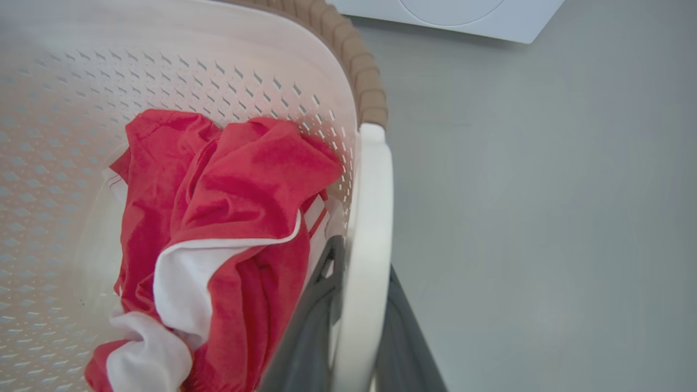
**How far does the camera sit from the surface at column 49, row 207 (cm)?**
19.9

